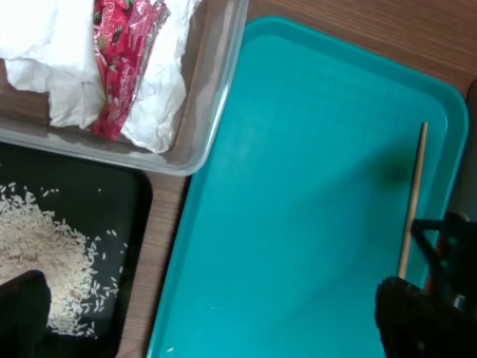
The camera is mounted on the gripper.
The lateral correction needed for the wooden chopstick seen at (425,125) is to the right.
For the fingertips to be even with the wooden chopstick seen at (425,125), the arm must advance 312mm.
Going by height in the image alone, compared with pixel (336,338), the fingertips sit higher.
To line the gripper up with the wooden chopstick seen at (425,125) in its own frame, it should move 249mm to the right and 57mm down.
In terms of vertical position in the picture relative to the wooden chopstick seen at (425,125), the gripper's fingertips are further down.
